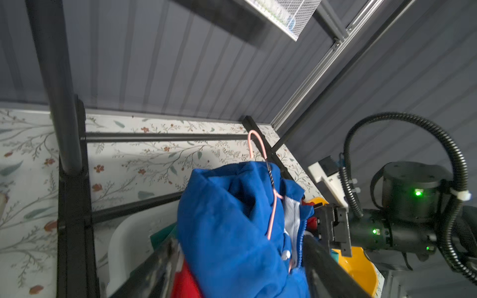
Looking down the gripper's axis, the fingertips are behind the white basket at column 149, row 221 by 0.103 m.
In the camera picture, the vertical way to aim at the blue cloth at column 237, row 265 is down.
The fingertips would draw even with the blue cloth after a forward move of 0.028 m.
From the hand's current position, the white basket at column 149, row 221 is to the left.
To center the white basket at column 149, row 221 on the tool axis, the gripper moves 0.124 m to the left and 0.103 m down.
